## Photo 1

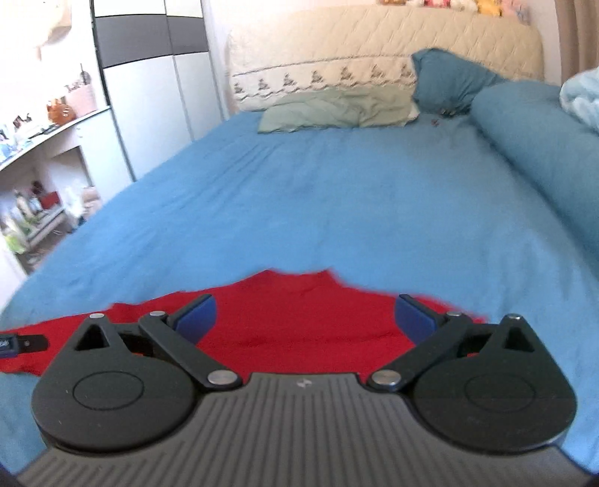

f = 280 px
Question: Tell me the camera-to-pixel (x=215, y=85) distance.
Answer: Approximately 60.5 inches

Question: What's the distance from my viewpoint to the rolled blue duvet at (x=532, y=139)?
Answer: Approximately 17.8 inches

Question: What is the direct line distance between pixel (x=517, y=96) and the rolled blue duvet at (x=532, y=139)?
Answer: Approximately 8.1 inches

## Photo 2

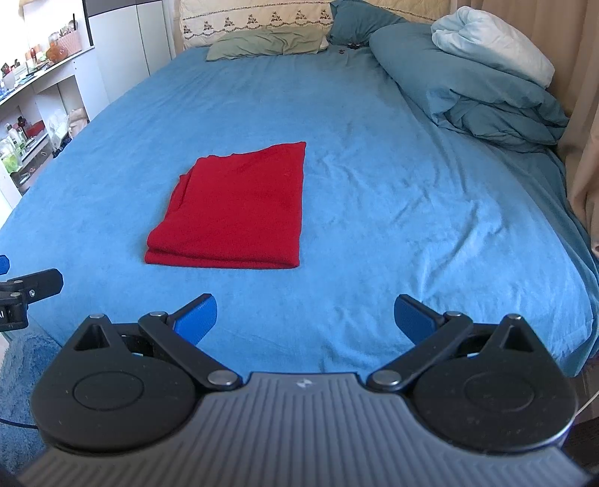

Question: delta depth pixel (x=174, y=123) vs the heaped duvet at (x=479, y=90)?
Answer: Approximately 5.0 inches

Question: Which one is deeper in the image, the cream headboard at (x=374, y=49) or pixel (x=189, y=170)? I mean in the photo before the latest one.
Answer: The cream headboard at (x=374, y=49)

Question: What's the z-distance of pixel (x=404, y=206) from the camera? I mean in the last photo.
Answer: Approximately 16.3 inches

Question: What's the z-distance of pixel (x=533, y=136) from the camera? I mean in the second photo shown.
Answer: Approximately 20.6 inches

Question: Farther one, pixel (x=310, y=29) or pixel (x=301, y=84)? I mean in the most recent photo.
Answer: Pixel (x=310, y=29)

